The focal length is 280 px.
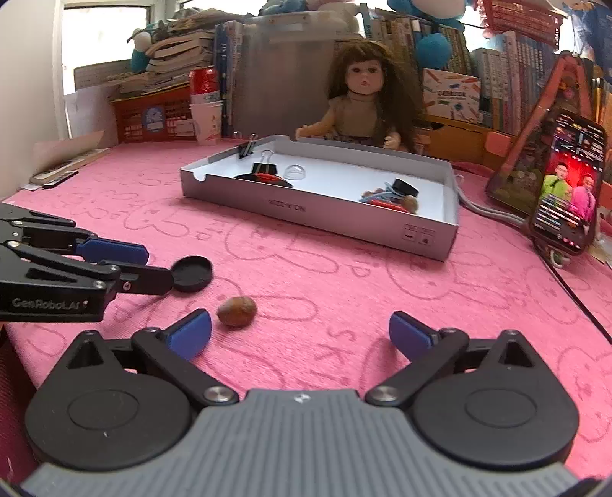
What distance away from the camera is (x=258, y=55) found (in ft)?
1.788

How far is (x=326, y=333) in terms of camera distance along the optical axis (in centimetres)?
16.2

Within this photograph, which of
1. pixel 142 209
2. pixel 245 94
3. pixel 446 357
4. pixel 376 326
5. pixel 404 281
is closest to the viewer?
pixel 446 357

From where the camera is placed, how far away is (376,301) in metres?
0.186

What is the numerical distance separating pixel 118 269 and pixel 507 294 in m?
0.275

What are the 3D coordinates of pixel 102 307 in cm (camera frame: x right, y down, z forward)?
(-9.7, 3.1, 11.1)

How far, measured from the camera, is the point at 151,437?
0.126 ft

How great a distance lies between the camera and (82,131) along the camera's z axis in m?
0.621

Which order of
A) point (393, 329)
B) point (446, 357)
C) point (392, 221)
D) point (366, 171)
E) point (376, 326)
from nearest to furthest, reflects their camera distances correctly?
point (446, 357) < point (393, 329) < point (376, 326) < point (392, 221) < point (366, 171)

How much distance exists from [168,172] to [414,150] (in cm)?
41.8

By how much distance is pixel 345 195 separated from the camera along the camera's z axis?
33.5cm

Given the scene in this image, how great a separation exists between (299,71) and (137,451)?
0.650 meters

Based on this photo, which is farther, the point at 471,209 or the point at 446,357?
the point at 471,209

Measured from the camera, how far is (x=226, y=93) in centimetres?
59.0

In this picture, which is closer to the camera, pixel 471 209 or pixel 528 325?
pixel 528 325

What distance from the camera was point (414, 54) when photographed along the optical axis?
46.7 centimetres

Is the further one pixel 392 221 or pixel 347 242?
pixel 347 242

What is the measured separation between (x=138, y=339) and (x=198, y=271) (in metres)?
0.130

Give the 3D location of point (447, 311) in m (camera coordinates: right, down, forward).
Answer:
(0.100, 0.047, 0.174)

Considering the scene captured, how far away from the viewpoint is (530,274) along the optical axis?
204 mm

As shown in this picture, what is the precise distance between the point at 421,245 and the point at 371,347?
110 millimetres

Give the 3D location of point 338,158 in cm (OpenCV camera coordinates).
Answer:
(5.9, -13.8, 45.0)

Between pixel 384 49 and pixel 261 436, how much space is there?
1.661 ft
